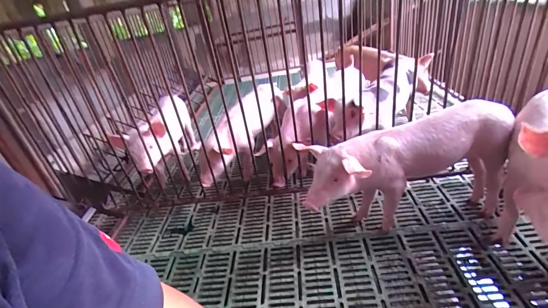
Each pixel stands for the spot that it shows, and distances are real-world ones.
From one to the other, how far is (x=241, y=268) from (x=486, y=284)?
2.091ft

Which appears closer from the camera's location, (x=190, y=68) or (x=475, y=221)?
(x=475, y=221)

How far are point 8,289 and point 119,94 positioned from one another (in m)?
1.03

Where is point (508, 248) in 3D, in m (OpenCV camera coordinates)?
(0.619, 0.251, 0.775)

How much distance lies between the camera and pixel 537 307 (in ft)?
2.13

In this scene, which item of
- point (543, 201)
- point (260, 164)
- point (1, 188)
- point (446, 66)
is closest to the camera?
point (1, 188)

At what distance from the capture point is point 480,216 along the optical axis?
888 millimetres

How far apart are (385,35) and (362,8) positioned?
0.30 meters

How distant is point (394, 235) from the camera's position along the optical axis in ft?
2.88

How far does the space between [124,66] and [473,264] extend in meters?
1.23

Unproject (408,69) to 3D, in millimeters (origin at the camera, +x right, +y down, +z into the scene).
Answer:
(541, -343, 1186)

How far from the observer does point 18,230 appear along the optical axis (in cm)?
18.3

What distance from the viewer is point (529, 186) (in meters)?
0.61

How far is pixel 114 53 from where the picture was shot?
1.00 meters

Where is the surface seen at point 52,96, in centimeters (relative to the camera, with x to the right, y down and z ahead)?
(-79.0, -20.4, 104.7)

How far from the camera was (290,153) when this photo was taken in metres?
1.04

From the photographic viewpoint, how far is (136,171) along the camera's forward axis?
1143 millimetres

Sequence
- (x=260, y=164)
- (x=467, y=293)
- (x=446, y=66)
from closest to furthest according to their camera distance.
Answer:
1. (x=467, y=293)
2. (x=260, y=164)
3. (x=446, y=66)

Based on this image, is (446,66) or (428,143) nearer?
(428,143)

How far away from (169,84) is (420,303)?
3.260 feet

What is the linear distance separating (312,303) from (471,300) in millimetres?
370

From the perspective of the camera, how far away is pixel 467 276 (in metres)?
0.73
